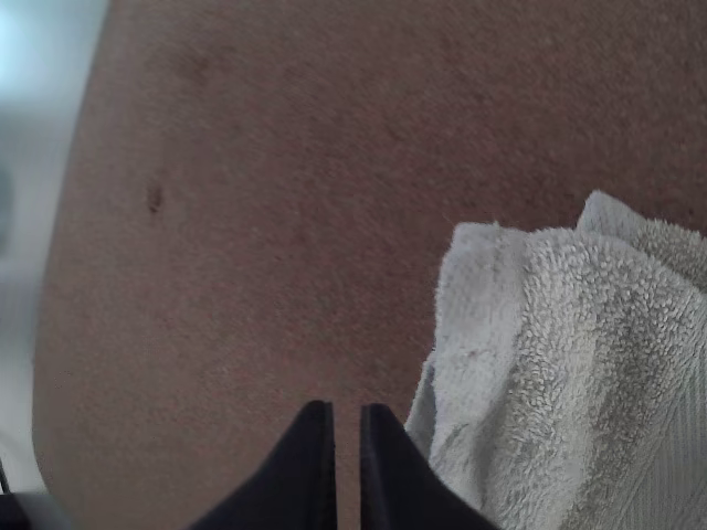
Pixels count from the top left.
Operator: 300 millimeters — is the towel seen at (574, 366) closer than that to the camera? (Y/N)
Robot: Y.
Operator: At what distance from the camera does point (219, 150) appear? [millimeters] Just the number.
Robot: 264
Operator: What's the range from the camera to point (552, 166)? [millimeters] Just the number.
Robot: 180
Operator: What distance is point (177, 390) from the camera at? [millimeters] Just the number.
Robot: 287
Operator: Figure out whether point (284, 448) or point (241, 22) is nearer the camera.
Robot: point (284, 448)
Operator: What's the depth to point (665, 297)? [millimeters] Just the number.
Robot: 136
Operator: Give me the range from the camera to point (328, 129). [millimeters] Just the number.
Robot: 228
